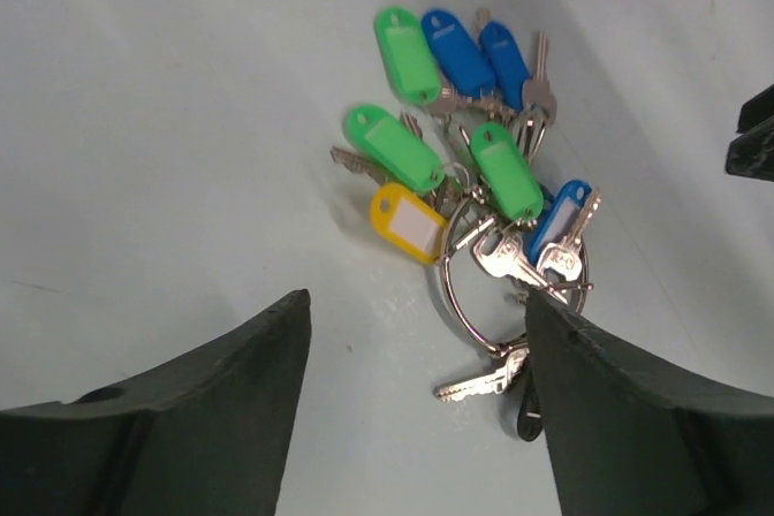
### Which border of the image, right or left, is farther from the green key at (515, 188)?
left

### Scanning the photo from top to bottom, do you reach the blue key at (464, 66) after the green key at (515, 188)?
no

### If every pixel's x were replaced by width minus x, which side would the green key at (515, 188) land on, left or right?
left

